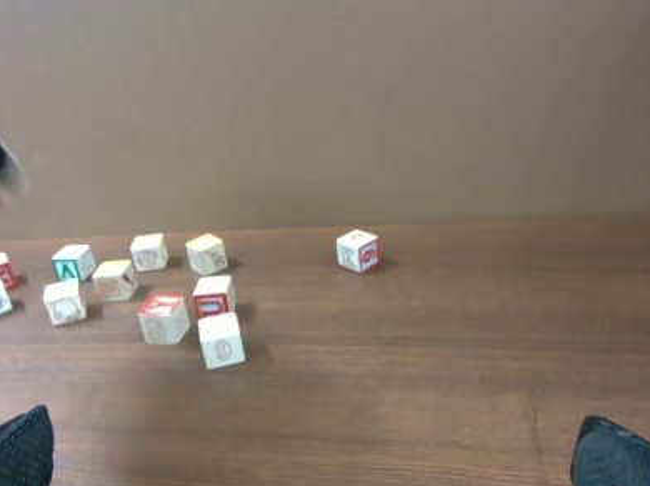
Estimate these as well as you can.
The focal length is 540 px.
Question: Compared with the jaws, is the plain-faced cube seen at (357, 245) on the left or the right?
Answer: right

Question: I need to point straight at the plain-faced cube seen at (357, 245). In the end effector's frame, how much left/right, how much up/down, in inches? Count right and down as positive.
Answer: 1.6, 5.8

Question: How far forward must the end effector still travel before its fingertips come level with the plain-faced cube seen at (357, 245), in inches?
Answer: 15.9

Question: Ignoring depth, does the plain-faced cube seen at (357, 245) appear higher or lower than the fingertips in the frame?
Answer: higher

